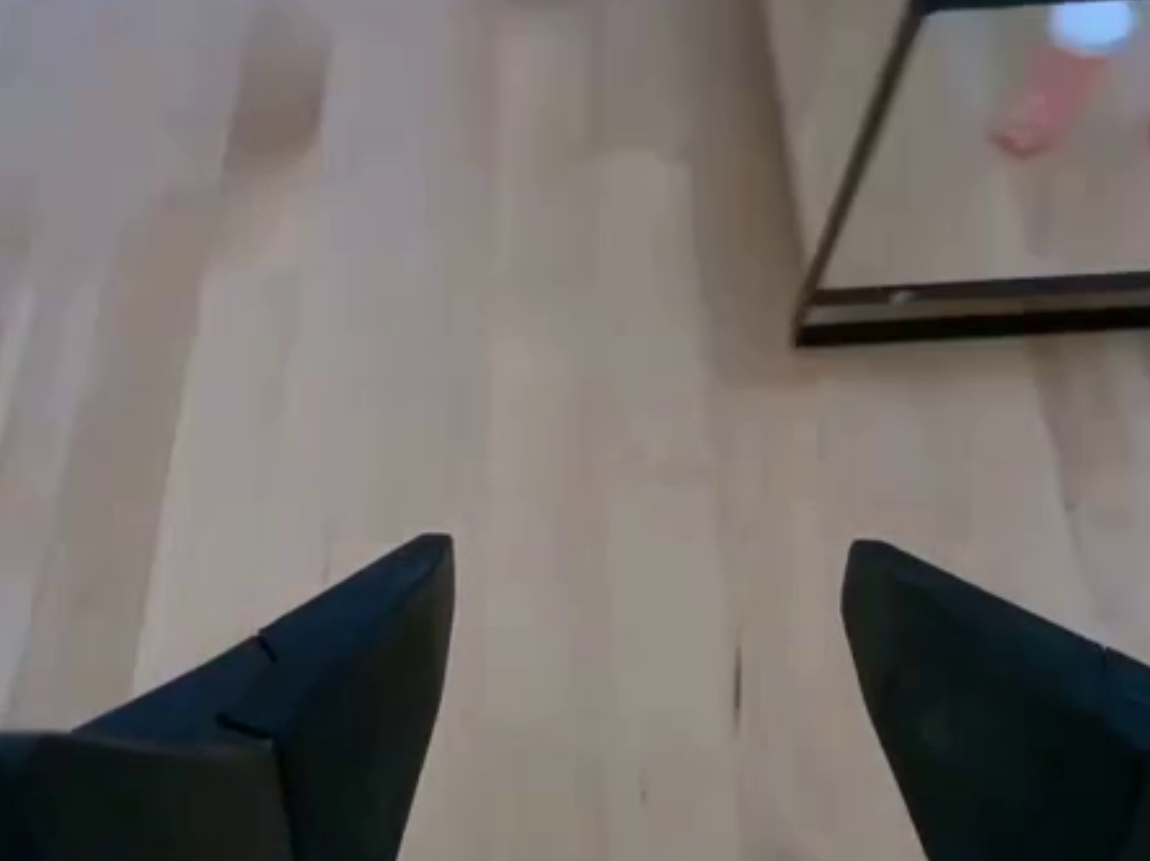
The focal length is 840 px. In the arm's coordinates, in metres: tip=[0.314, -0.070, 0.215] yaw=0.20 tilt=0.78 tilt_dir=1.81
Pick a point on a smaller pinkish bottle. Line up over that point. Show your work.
Smaller pinkish bottle: pixel (1089, 27)
Spot straight below the gripper: (627, 741)
Gap right in the picture ≈ 0.166 m
Gap up in the picture ≈ 0.225 m
Picture right, in the arm's axes = (cos(yaw), sin(yaw)) = (cos(0.20), sin(0.20)) = (0.980, 0.199)
Picture up, in the arm's axes = (-sin(yaw), cos(yaw)) = (-0.199, 0.980)
Move = gap right × picture right + gap up × picture up = 0.166 × (0.980, 0.199) + 0.225 × (-0.199, 0.980) = (0.118, 0.254) m
Target = tip + move = (0.314, -0.070) + (0.118, 0.254) = (0.432, 0.184) m
Length of the move = √(0.118² + 0.254²) = 0.280 m
Lined up to begin with (within 0.02 m)? 0.280 ≥ 0.02, so no
